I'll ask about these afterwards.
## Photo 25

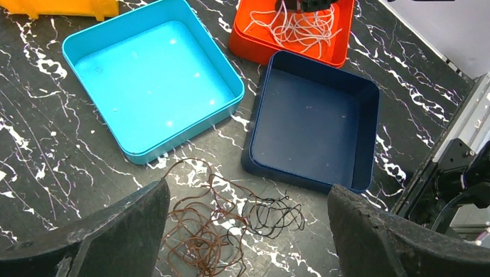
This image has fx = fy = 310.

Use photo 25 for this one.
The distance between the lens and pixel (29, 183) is 0.39 m.
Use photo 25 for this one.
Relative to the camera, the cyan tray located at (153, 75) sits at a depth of 0.47 m.
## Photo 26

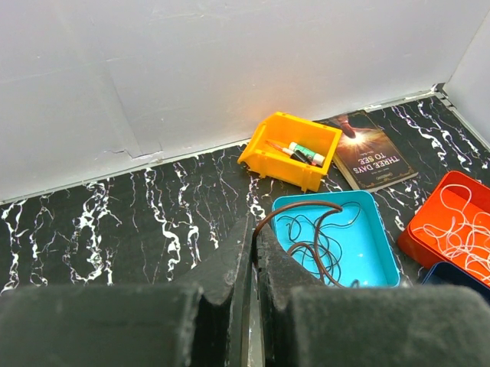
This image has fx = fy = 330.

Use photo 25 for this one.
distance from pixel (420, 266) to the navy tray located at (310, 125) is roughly 0.44 m
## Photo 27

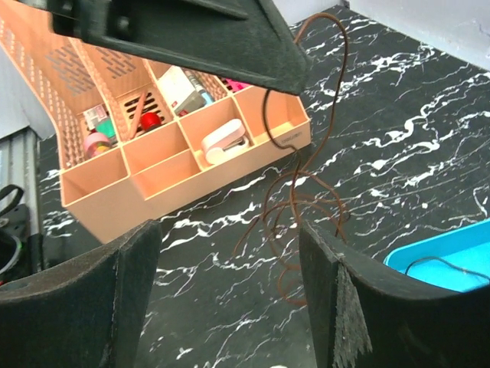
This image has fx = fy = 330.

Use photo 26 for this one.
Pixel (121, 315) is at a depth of 0.03 m.
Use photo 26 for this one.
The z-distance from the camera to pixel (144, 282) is 0.57 m.
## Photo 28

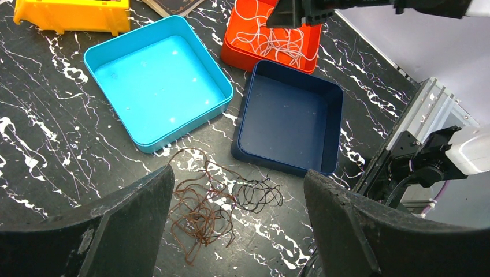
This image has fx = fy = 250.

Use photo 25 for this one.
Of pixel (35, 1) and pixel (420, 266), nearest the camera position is pixel (420, 266).
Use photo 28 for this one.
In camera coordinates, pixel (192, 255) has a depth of 0.40 m.
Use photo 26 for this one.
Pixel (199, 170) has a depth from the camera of 0.71 m.
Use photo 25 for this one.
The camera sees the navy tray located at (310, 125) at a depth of 0.50 m.
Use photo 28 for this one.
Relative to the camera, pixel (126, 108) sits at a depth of 0.43 m.
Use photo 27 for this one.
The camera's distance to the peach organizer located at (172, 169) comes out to 0.44 m.
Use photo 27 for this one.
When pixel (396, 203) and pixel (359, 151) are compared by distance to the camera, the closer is pixel (396, 203).
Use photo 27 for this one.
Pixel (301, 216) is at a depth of 0.41 m.
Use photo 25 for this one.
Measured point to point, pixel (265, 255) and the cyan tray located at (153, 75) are 0.31 m apart.
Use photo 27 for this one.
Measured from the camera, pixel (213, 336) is 0.34 m away.
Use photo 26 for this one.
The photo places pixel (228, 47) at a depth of 0.59 m.
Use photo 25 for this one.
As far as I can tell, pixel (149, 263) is 0.12 m from the camera.
